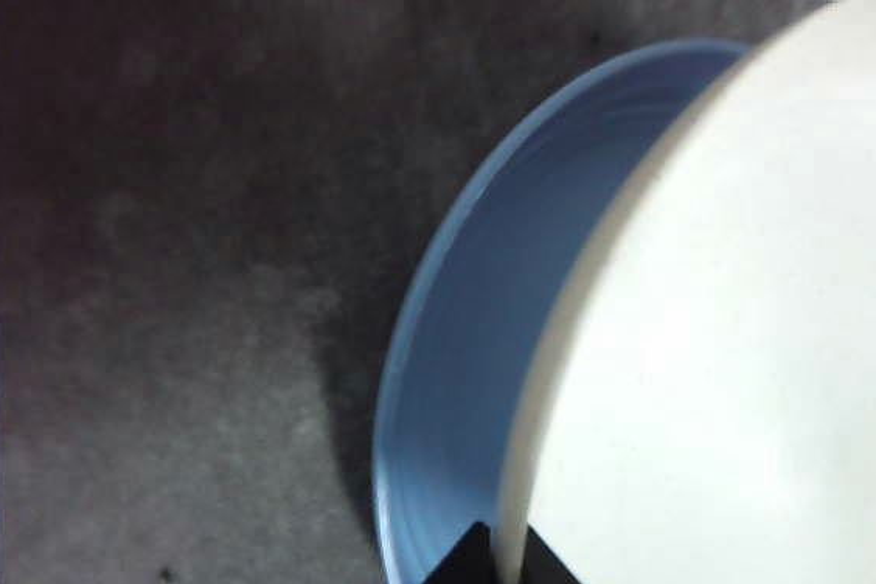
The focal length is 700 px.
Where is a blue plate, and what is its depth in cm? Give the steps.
Pixel: (462, 375)
Edges: (378, 539), (640, 48)
Size in the image = √((640 - 378)² + (539 - 48)²) = 557 px
Physical size ≈ 13.1 cm
Depth = focal length · physical size / size in the image = 700 · 13.1 / 557 = 16.5 cm
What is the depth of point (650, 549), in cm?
15.1
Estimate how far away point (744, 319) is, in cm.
14.5
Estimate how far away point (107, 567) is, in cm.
15.1
